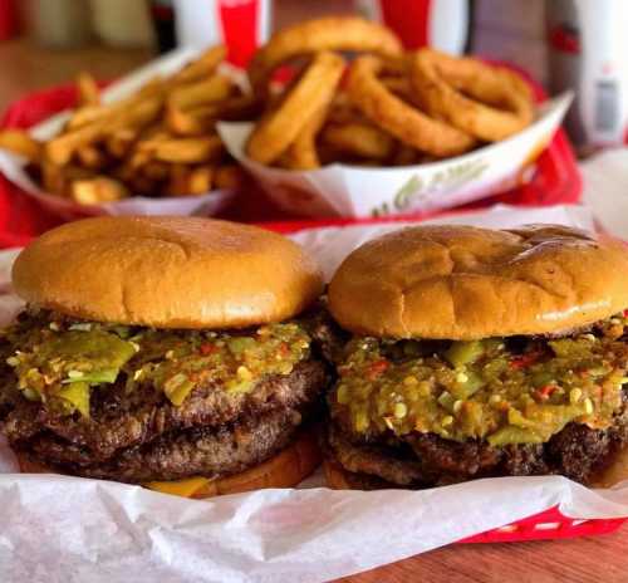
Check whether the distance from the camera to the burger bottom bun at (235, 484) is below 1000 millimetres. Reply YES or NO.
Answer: YES
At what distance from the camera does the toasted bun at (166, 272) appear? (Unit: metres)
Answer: roughly 0.473 metres
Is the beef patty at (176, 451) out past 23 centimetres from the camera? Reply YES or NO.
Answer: YES
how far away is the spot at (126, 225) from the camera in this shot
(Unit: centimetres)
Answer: roughly 50.4 centimetres
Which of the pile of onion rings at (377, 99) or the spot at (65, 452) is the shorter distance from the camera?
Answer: the spot at (65, 452)
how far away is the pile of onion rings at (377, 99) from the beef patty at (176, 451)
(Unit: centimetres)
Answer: roughly 22.4 centimetres
